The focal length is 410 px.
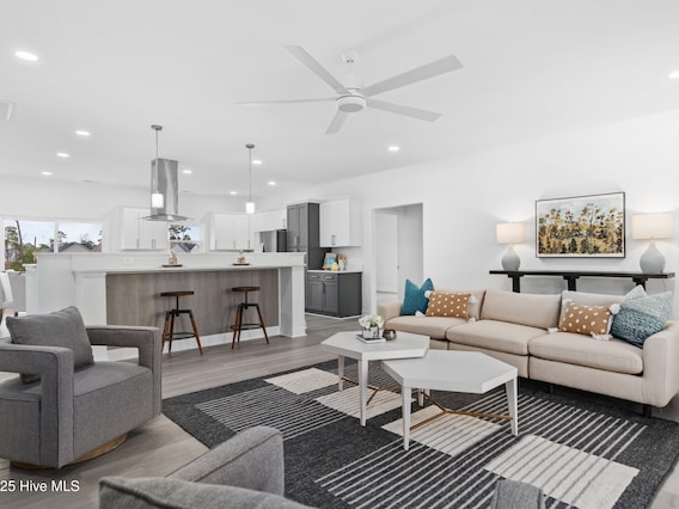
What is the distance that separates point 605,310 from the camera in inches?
131

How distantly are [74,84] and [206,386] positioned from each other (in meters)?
2.88

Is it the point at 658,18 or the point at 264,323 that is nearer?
the point at 658,18

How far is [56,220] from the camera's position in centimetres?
840

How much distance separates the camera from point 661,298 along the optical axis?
3.20 metres

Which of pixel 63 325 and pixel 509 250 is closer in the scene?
pixel 63 325

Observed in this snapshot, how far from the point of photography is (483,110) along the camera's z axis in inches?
169

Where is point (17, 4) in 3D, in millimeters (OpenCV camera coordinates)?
(-1911, -1488, 2521)

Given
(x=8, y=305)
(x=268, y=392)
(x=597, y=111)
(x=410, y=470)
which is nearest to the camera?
(x=410, y=470)

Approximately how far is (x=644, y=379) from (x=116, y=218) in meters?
9.25

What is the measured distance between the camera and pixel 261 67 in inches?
131

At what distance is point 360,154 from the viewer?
6238mm

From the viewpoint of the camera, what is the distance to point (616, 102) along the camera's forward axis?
13.2 feet

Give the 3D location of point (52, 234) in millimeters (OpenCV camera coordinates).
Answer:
(-5736, -394, 8454)

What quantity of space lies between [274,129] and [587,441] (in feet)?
14.2

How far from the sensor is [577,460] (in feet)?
7.39

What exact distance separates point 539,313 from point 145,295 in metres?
4.32

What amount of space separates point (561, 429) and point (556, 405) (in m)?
0.47

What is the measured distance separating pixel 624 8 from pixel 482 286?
3972mm

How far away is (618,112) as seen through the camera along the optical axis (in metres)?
4.32

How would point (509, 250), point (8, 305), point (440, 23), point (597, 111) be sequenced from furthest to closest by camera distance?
point (8, 305) > point (509, 250) > point (597, 111) > point (440, 23)

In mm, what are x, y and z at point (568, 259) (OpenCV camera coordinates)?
(2863, 68, 5038)

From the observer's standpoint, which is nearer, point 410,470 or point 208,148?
point 410,470
